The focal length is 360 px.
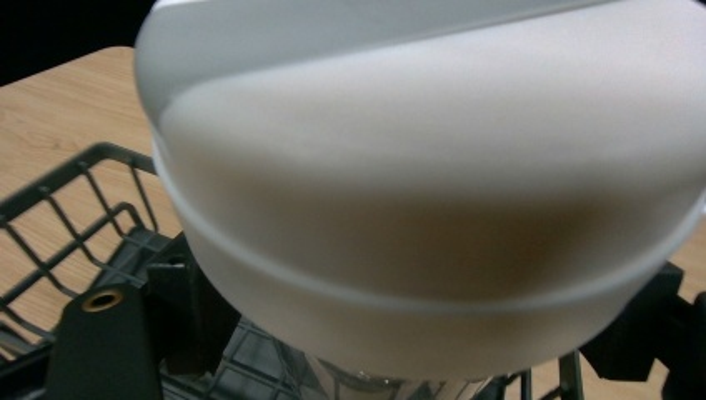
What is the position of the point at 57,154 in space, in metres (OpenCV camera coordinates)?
(-0.274, -0.042, 0.334)

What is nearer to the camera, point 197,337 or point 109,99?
point 197,337

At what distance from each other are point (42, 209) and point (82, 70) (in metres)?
0.274

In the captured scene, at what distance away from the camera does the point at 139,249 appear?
215 millimetres

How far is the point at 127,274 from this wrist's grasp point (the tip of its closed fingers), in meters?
0.167

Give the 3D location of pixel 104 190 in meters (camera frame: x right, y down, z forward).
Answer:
(-0.208, -0.007, 0.300)

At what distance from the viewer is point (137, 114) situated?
395 mm

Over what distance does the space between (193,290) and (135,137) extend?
14.02 inches

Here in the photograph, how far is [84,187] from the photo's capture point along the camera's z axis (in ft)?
0.990

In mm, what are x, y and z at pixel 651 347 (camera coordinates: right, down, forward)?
(59, 29, 71)

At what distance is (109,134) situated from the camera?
1.194 feet

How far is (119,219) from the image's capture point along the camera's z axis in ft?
0.791

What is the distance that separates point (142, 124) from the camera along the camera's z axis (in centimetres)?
38.0

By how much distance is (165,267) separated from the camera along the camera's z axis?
6.8 centimetres

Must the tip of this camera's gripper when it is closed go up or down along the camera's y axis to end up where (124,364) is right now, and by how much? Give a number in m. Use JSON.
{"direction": "down", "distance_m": 0.017}

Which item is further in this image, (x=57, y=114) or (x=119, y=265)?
(x=57, y=114)

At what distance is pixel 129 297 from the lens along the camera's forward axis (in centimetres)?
6.5

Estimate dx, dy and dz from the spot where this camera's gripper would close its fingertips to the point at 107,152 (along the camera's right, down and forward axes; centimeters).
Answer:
(-13.8, -3.1, 7.7)

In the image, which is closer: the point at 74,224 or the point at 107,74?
the point at 74,224

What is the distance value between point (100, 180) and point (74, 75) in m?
0.237

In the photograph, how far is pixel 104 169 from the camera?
32.4 centimetres

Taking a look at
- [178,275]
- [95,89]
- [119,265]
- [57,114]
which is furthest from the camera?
[95,89]

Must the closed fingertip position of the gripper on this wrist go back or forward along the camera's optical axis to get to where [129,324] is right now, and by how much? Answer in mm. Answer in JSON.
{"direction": "back", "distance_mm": 53}

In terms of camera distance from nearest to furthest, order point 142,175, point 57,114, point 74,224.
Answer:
point 74,224 < point 142,175 < point 57,114

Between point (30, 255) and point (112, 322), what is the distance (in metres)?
0.161

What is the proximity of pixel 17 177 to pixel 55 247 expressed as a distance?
0.357 feet

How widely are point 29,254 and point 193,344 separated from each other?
0.516 ft
